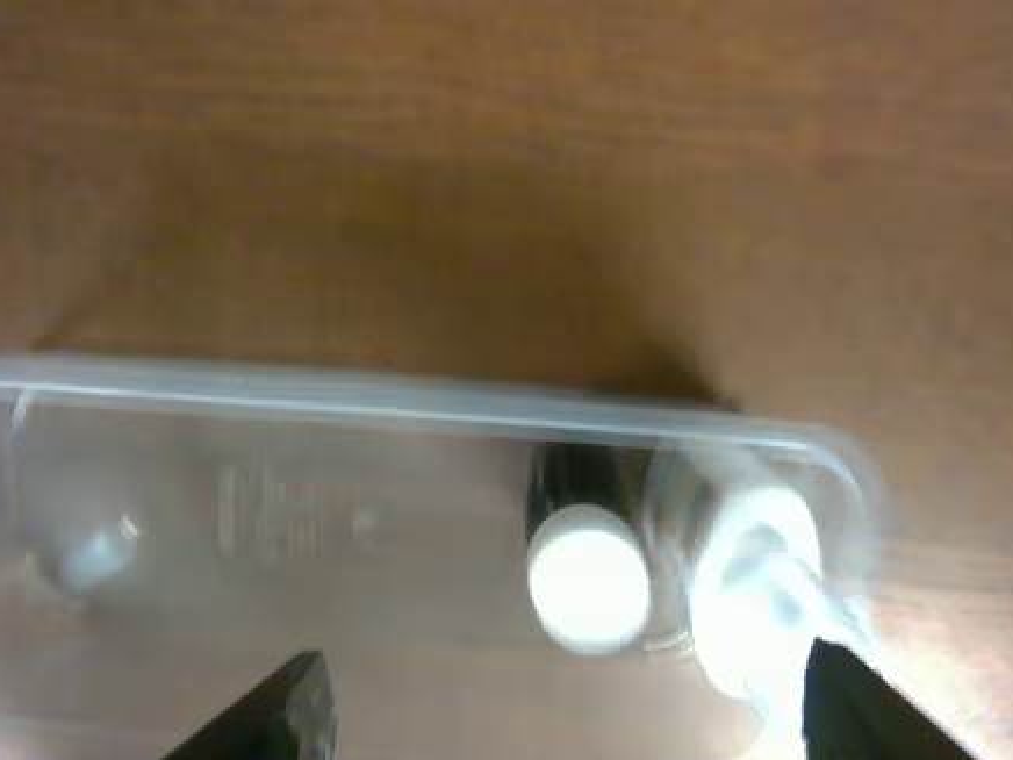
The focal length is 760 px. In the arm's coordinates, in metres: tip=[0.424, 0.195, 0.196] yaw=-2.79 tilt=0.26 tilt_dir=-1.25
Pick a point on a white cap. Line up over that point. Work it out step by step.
White cap: pixel (584, 570)
Where the gripper would land: (537, 416)
Error right in the image: about 0.011 m
Error up in the image: about -0.019 m
Image right, in the arm's axes = (cos(yaw), sin(yaw)) = (cos(-2.79), sin(-2.79)) = (-0.939, -0.344)
Image up, in the arm's axes = (-sin(yaw), cos(yaw)) = (0.344, -0.939)
Move = error right * image right + error up * image up = 0.011 * (-0.939, -0.344) + (-0.019) * (0.344, -0.939) = (-0.017, 0.014) m
Goal = tip + move = (0.424, 0.195) + (-0.017, 0.014) = (0.407, 0.209) m
Length of the move = sqrt((-0.017)^2 + 0.014^2) = 0.022 m
Lined up before moving (within 0.02 m)? 0.022 >= 0.02, so no
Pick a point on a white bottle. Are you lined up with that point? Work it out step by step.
White bottle: pixel (756, 582)
Where the gripper would land: (537, 416)
Error right in the image: about 0.054 m
Error up in the image: about -0.022 m
Image right, in the arm's axes = (cos(yaw), sin(yaw)) = (cos(-2.79), sin(-2.79)) = (-0.939, -0.344)
Image up, in the arm's axes = (-sin(yaw), cos(yaw)) = (0.344, -0.939)
Move = error right * image right + error up * image up = 0.054 * (-0.939, -0.344) + (-0.022) * (0.344, -0.939) = (-0.058, 0.002) m
Goal = tip + move = (0.424, 0.195) + (-0.058, 0.002) = (0.366, 0.197) m
Length of the move = sqrt((-0.058)^2 + 0.002^2) = 0.058 m
Lined up (within 0.02 m)? 0.058 >= 0.02, so no
